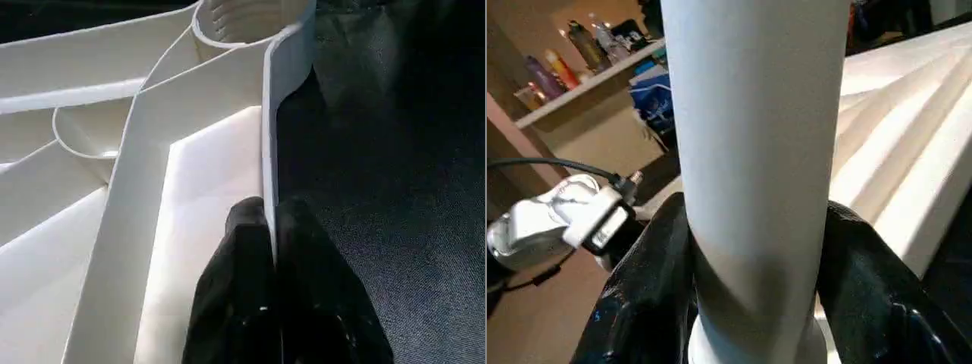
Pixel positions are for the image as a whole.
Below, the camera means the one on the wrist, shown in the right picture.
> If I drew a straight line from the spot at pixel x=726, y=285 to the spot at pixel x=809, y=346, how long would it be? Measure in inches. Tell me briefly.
Roughly 1.4 in.
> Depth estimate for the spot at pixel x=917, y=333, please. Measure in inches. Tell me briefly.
Somewhere near 1.9 in.
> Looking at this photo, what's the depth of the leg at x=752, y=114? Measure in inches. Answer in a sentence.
I'd estimate 2.0 in.
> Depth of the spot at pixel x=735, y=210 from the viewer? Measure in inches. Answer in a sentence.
It's 2.4 in away.
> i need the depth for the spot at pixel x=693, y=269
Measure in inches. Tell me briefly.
3.0 in, roughly.
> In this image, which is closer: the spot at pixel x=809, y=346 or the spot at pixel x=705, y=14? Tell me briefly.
The spot at pixel x=705, y=14, by the look of it.
